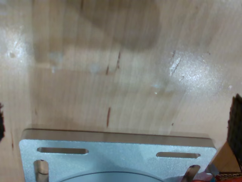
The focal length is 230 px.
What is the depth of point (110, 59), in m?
0.10
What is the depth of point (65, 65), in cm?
10.1
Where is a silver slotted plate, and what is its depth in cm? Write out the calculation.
Position in the image: (117, 152)
Opposite edges: (21, 155), (214, 155)
Size in pixels = 214 - 21 = 193 px
Actual size ≈ 10.9 cm
Distance = focal length * actual size / size in pixels = 230 * 10.9 / 193 = 13.0 cm
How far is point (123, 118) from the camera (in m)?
0.12
